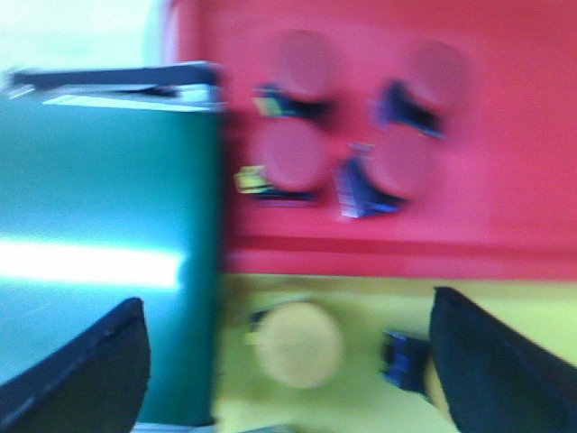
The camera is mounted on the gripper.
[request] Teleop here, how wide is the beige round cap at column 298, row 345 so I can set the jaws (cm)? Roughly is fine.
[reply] 4 cm
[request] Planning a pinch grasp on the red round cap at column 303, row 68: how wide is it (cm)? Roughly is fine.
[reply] 3 cm
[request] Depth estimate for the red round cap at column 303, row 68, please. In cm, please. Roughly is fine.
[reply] 23 cm
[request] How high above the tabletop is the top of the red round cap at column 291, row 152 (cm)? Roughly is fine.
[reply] 8 cm
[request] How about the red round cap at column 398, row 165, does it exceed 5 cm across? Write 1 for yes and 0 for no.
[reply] 0
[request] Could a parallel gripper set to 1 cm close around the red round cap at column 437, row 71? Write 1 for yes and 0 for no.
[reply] 0
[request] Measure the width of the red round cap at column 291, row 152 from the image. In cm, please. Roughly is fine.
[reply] 3 cm
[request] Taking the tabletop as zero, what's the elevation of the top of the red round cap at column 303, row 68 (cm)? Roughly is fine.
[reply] 8 cm
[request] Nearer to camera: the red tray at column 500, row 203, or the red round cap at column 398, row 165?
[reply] the red round cap
